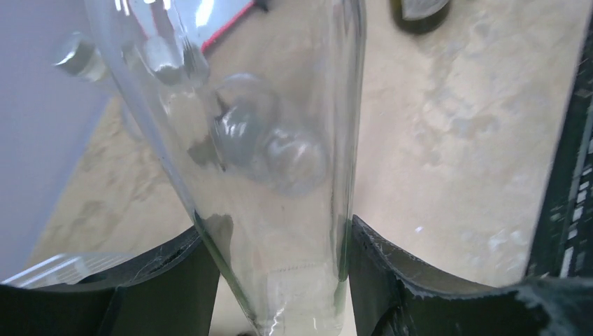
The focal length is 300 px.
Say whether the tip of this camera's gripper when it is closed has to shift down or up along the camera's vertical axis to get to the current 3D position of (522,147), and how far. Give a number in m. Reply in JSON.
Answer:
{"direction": "up", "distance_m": 0.049}

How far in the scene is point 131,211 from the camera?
0.476 meters

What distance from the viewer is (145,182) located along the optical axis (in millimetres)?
483

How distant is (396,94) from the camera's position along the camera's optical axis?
37.1cm

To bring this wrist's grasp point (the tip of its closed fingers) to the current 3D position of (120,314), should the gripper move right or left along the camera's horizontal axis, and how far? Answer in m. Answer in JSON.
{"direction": "left", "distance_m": 0.028}

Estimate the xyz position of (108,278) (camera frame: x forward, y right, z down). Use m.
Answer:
(0.073, -0.047, 0.026)

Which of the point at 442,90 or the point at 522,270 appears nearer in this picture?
the point at 522,270

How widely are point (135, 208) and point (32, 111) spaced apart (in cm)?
24.4

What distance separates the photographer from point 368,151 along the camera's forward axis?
363 millimetres

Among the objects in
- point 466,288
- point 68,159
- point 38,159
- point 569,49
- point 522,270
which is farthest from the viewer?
point 68,159

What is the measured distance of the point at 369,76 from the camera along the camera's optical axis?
0.391m

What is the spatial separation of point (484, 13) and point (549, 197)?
0.228 m

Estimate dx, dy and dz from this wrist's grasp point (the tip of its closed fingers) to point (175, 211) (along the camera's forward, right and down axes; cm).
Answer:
(29.5, -17.8, 3.5)

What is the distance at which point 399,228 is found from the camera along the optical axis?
325mm

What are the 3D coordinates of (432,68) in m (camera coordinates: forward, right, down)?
(0.363, 0.160, -0.125)

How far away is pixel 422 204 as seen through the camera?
0.323 meters

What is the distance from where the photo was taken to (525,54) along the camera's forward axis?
32.9 centimetres

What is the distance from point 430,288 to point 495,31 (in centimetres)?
39.6

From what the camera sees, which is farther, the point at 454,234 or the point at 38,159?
the point at 38,159

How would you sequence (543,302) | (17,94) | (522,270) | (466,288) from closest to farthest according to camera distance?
(543,302)
(466,288)
(522,270)
(17,94)

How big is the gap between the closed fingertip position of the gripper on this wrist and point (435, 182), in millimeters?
235

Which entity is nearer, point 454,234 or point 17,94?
point 454,234

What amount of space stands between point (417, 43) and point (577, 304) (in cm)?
40.8

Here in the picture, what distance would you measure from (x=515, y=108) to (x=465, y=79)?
6.2 cm

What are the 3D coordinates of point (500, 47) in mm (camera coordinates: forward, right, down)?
(340, 228, -141)

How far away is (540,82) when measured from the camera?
0.315m

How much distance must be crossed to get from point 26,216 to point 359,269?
25.68 inches
